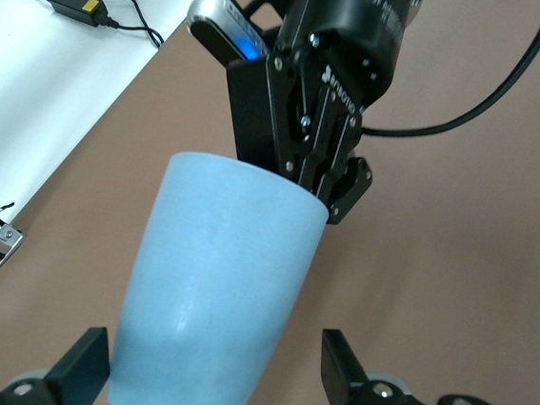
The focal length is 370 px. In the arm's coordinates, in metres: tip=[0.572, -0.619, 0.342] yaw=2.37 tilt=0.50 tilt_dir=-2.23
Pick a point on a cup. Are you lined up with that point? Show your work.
Cup: pixel (217, 293)
Going straight down, the gripper lands at: (215, 351)
Error right in the picture ≈ 0.005 m
Error up in the picture ≈ 0.019 m
Picture right, in the arm's axes = (cos(yaw), sin(yaw)) = (cos(2.37), sin(2.37)) = (-0.717, 0.697)
Picture up, in the arm's axes = (-sin(yaw), cos(yaw)) = (-0.697, -0.717)
Move = error right × picture right + error up × picture up = 0.005 × (-0.717, 0.697) + 0.019 × (-0.697, -0.717) = (-0.017, -0.010) m
Goal = tip + move = (0.572, -0.619) + (-0.017, -0.010) = (0.555, -0.629) m
Length of the move = √((-0.017)² + (-0.010)²) = 0.01972 m
Lined up (within 0.02 m)? 0.01972 < 0.02, so yes
